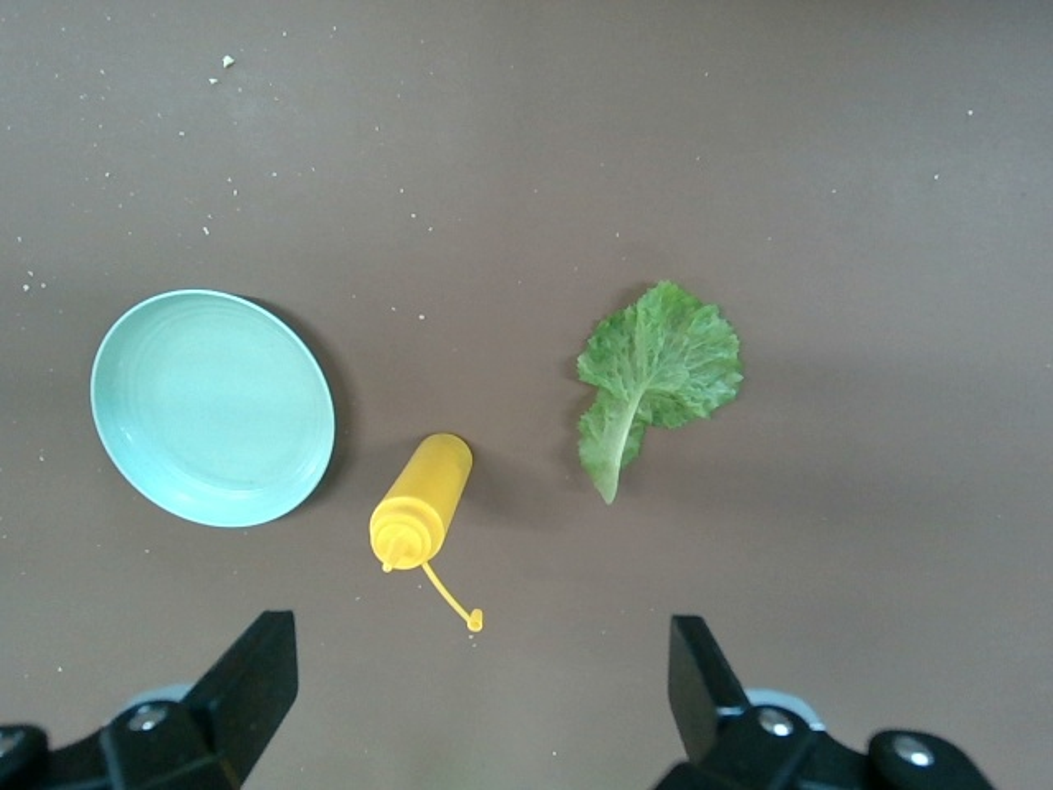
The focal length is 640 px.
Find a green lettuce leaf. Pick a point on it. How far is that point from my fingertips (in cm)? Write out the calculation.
Where the fingertips would meet: at (488, 629), depth ≈ 16.4 cm
Green lettuce leaf: at (660, 361), depth ≈ 48.3 cm
Ahead = object depth − fingertip depth = 48.3 − 16.4 = 31.9 cm
Right of the fingertips ≈ 10.9 cm
Down from the fingertips ≈ -8.8 cm
Total distance = √(ahead² + right² + down²) = √(31.9² + 10.9² + (-8.8)²) = 34.8 cm
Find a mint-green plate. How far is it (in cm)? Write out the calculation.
Position in the image: (214, 415)
Edge pixels: (122, 318), (303, 499)
Apparent span = √((303 − 122)² + (499 − 318)²) = 256 px
Real span ≈ 19.6 cm
Depth = focal length × real span ÷ apparent span = 640 × 19.6 ÷ 256 = 49.0 cm
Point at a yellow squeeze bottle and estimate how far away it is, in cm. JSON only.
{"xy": [412, 519], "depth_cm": 38.8}
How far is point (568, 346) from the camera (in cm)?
50.2
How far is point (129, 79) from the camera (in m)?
0.462
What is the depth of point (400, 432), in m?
0.527
